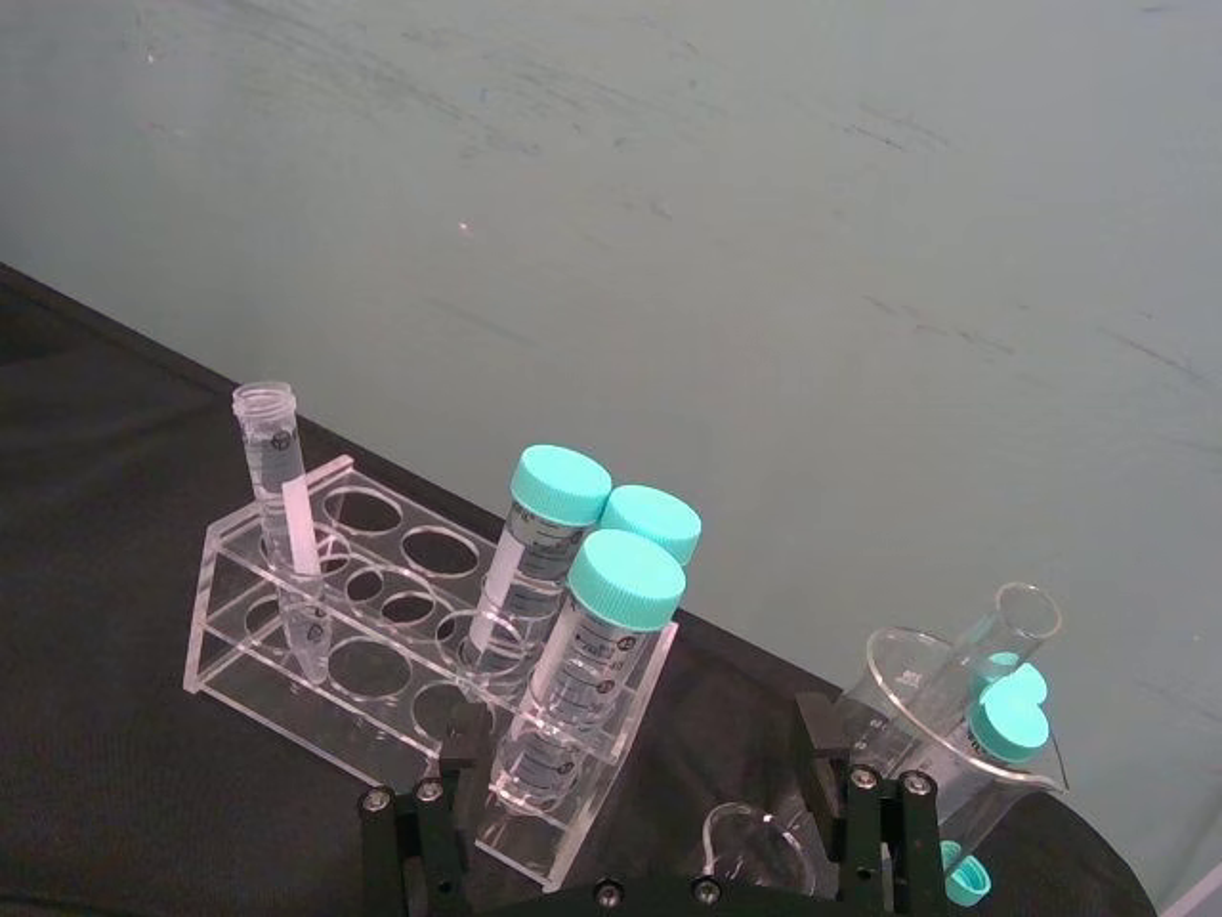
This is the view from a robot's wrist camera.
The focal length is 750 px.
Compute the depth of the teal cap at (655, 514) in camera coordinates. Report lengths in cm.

The camera is 25.2 centimeters from the teal cap at (655, 514).

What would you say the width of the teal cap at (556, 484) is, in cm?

3.2 centimeters or so.

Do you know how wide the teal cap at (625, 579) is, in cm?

Approximately 3.2 centimeters.

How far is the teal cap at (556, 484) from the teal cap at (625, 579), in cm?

Roughly 4.5 centimeters.

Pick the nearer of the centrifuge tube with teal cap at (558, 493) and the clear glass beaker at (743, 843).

The centrifuge tube with teal cap is closer to the camera.

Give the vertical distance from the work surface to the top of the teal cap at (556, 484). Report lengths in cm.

Its top is 13.3 centimeters up.

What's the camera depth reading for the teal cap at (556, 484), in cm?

Somewhere near 24.5 centimeters.

